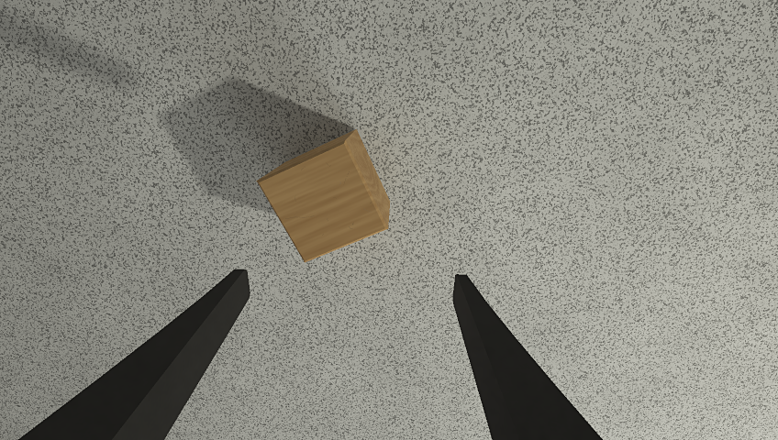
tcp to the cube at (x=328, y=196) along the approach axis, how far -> 67 millimeters.
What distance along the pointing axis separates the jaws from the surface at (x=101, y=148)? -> 123 millimeters.
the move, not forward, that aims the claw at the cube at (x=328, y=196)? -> Left 17 millimeters, up 10 millimeters.
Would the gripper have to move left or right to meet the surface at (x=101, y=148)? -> Left.
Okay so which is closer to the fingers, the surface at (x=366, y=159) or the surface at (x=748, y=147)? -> The surface at (x=366, y=159).
